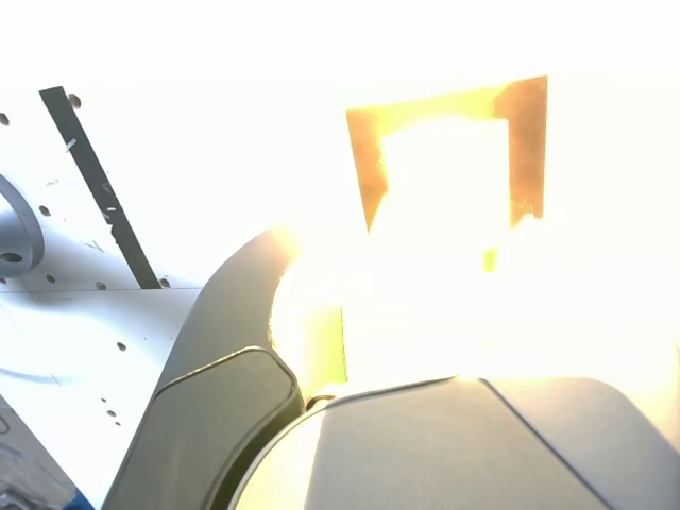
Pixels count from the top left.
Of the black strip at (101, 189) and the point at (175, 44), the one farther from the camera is the black strip at (101, 189).
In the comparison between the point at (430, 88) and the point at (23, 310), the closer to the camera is the point at (430, 88).
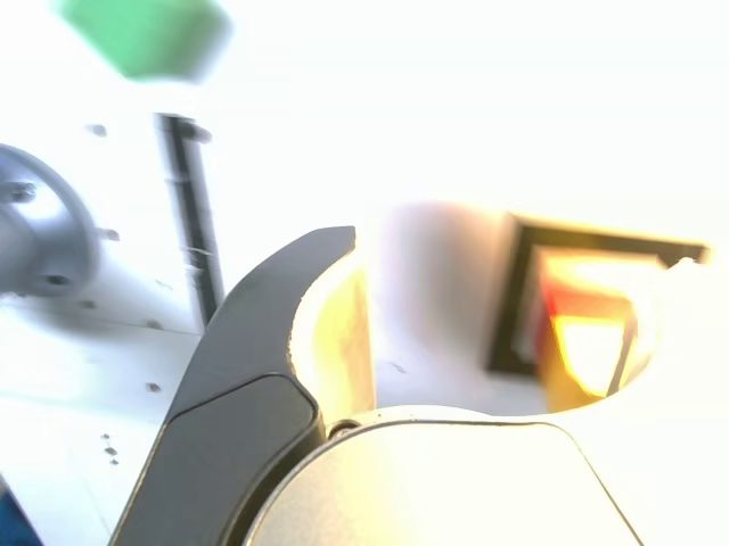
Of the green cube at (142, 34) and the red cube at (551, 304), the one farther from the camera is the red cube.
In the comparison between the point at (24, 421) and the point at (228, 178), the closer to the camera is the point at (228, 178).
